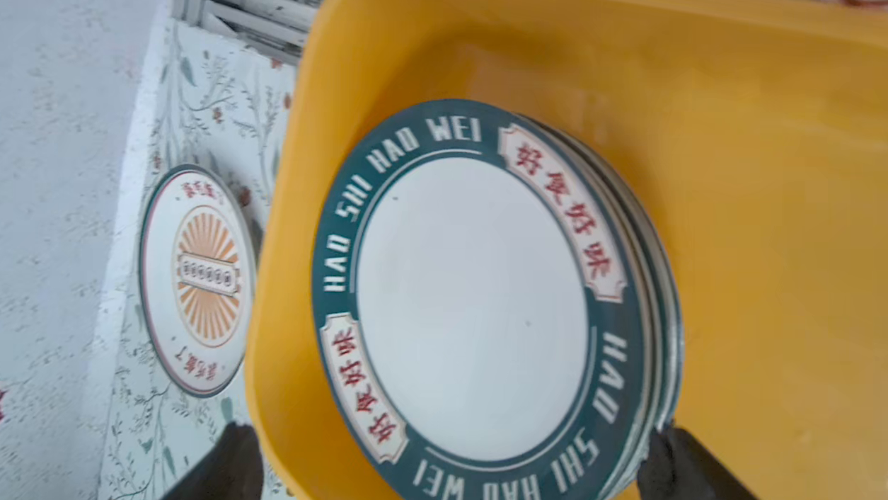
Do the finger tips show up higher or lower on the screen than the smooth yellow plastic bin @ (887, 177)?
In the shot, the finger tips appear lower than the smooth yellow plastic bin @ (887, 177).
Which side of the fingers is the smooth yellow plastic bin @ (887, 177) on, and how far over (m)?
Taken left-right from the claw, the smooth yellow plastic bin is located 0.150 meters to the right.
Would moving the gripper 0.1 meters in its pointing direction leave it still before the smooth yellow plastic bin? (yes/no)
No.
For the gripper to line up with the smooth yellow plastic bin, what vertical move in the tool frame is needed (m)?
On the wrist cam picture, the smooth yellow plastic bin is away from where the fingers aim, vertically, by 0.016 meters up.
